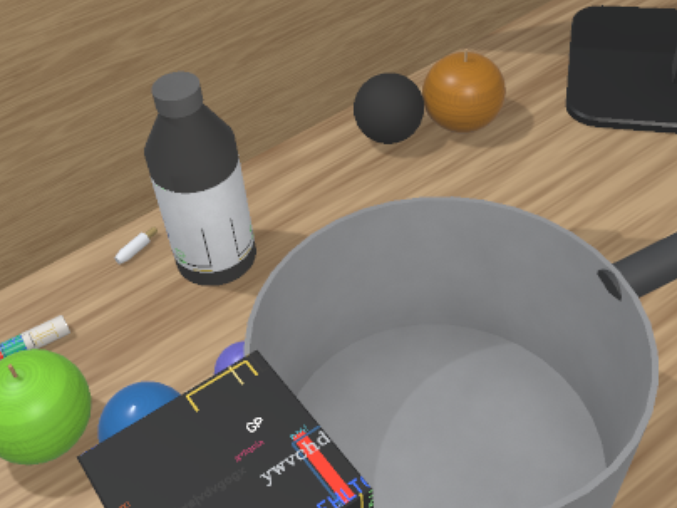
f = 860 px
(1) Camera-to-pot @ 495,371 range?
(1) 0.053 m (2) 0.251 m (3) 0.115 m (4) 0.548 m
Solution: 4
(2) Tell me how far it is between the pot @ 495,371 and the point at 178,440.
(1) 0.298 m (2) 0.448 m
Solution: 1
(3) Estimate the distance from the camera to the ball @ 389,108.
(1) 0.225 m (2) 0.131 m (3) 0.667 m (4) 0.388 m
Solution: 3
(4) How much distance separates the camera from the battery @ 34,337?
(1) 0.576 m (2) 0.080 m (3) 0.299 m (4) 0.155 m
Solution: 1
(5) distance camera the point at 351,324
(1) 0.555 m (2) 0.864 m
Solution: 1
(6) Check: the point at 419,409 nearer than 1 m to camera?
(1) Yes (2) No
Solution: 1
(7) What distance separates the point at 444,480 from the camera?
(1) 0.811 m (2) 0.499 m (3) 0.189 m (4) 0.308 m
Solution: 2
